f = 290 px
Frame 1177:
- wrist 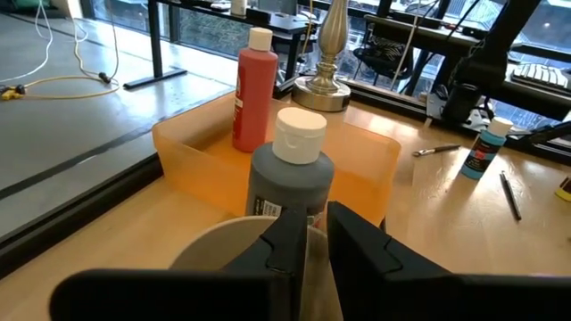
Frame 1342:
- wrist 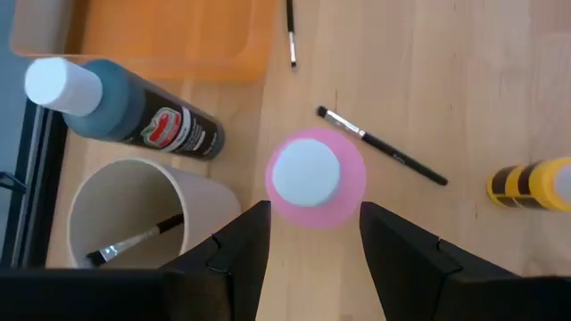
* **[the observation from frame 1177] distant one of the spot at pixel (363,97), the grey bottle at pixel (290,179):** spot at pixel (363,97)
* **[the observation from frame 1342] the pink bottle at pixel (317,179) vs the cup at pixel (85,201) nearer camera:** pink bottle
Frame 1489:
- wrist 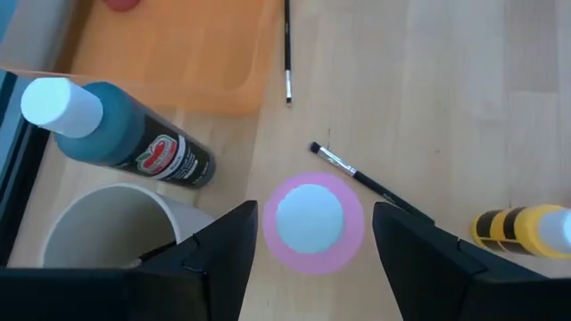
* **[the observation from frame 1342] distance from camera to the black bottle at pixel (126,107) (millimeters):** 172
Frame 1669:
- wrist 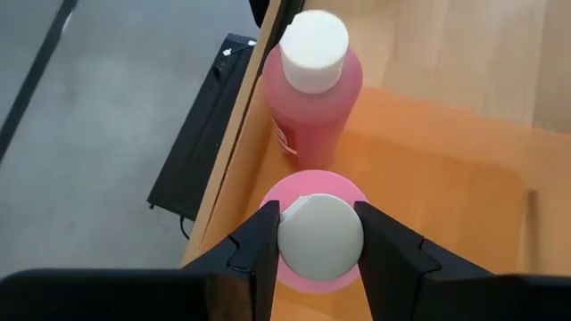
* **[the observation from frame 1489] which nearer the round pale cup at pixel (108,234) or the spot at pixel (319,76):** round pale cup at pixel (108,234)
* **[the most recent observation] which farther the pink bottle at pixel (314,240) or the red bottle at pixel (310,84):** red bottle
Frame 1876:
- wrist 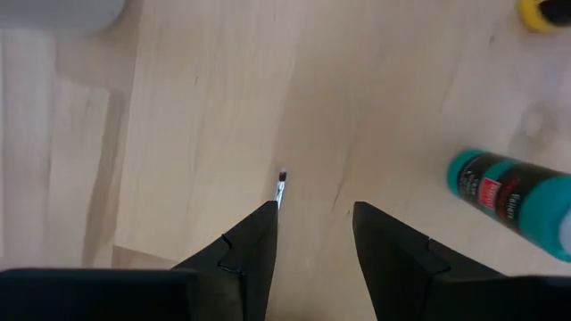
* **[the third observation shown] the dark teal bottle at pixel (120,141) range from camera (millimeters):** 166
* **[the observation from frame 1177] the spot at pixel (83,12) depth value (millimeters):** 4019
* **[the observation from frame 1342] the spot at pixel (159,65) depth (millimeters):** 276
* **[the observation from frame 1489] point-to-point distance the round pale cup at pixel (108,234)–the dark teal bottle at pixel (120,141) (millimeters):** 71
